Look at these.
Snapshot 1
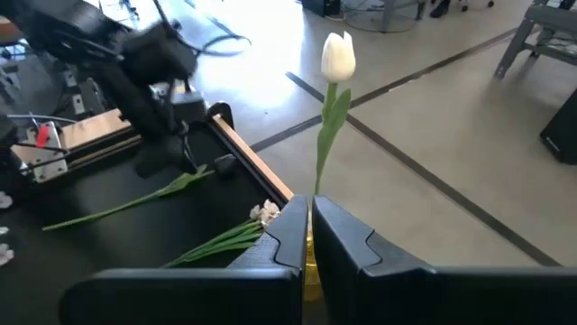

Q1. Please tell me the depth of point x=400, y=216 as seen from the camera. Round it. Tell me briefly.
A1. Around 1.5 m.

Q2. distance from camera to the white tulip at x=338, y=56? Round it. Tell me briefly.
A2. Approximately 0.3 m.

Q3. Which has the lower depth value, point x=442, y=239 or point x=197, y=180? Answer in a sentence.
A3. Point x=197, y=180 is closer.

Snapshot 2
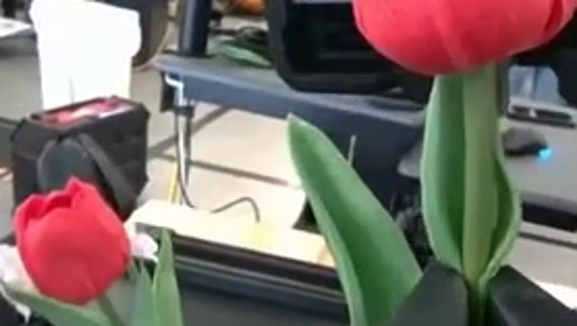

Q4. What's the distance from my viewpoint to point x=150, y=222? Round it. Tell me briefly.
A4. Somewhere near 0.9 m.

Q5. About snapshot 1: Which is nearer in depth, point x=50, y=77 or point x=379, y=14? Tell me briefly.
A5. Point x=50, y=77, by the look of it.

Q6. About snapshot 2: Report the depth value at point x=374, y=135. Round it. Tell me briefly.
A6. About 1.1 m.

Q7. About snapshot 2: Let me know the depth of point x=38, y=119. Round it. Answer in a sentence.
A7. It's 2.6 m away.

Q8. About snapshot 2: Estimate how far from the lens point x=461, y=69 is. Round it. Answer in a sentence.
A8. I'd say 0.1 m.

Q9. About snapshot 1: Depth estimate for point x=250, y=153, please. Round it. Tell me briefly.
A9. 0.6 m or so.

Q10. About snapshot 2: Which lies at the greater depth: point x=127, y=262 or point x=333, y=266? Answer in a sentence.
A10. Point x=333, y=266 lies farther out.

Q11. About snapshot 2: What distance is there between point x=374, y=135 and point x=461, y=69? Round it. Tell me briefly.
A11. Roughly 1.0 m.

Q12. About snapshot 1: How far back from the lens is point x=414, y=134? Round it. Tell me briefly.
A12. 1.9 m or so.

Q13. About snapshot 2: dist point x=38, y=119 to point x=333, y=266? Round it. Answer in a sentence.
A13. I'd say 2.0 m.

